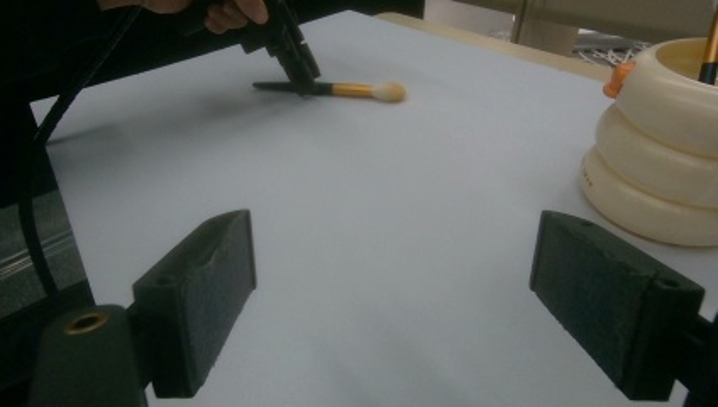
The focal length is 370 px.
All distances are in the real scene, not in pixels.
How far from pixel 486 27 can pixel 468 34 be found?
2048 millimetres

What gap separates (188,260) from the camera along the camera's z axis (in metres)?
0.070

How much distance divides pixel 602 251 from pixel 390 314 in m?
0.150

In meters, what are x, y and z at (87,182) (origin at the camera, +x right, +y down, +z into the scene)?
(-0.241, -0.019, 0.324)

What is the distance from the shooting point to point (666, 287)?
0.065m

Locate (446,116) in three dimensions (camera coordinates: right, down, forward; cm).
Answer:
(8.8, -8.8, 37.1)

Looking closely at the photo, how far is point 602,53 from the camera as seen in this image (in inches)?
80.55

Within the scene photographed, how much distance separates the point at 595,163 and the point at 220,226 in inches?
10.26

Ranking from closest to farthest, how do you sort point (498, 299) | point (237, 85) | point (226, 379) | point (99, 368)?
point (99, 368) → point (226, 379) → point (498, 299) → point (237, 85)

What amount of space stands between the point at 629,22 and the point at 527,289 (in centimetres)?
162.3

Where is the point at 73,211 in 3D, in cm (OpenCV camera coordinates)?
(-23.2, 0.6, 29.7)

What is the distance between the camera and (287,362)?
0.195 meters

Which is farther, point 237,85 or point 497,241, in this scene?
point 237,85

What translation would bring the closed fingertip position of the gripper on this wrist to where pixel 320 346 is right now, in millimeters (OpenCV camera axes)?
(-29, 71, 88)

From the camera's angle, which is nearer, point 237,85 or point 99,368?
point 99,368

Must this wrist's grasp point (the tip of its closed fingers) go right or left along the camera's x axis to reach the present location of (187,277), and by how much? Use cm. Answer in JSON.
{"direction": "left", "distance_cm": 3.9}

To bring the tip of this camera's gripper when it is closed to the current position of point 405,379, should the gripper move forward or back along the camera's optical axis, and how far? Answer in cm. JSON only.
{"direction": "forward", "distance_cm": 7.3}

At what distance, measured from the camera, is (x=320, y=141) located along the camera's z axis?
349 mm

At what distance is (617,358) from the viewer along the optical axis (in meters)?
0.073

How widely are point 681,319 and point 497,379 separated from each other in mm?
135

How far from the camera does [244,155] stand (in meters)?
0.340

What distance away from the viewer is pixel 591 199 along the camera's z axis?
0.846ft

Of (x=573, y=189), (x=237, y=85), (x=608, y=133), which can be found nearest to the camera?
(x=608, y=133)

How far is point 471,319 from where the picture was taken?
0.207 metres

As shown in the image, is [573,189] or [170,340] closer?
[170,340]

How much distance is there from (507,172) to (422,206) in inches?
3.22

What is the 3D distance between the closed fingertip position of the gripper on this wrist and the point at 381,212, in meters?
0.162
